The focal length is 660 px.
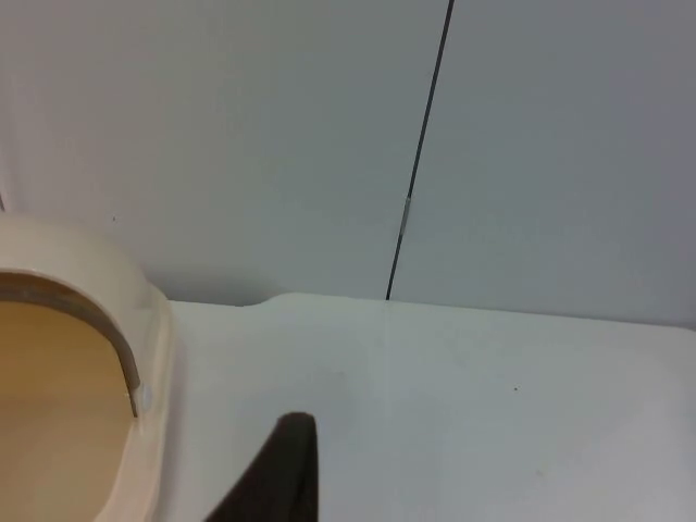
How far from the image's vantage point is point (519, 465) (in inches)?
23.72

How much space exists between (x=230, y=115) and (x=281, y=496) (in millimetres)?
533

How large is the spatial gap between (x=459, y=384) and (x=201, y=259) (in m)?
0.299

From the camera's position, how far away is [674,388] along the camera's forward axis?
0.699 m

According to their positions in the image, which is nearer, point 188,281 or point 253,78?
point 253,78

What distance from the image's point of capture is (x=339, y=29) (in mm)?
521

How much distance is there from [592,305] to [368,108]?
0.359 meters

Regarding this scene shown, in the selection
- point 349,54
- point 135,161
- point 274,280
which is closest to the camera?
point 349,54

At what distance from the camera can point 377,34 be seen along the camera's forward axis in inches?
20.59

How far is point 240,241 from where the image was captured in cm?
68.7

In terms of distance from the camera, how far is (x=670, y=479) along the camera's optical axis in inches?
24.06

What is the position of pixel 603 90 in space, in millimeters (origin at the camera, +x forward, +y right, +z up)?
(556, 213, 158)

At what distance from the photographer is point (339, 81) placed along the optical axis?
1.813 feet

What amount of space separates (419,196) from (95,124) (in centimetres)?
30.1

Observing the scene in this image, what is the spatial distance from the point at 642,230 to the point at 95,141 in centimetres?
53.0

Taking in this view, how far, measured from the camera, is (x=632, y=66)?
1.773ft

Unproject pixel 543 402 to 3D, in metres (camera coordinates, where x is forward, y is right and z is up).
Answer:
(0.662, 0.195, -0.122)

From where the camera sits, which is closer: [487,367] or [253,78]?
[253,78]

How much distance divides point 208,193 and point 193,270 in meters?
0.111

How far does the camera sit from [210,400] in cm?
61.9

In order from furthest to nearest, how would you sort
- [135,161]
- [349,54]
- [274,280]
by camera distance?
[274,280]
[135,161]
[349,54]

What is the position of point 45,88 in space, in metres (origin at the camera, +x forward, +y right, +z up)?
(0.563, -0.254, 0.161)

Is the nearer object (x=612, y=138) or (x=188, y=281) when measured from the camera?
(x=612, y=138)
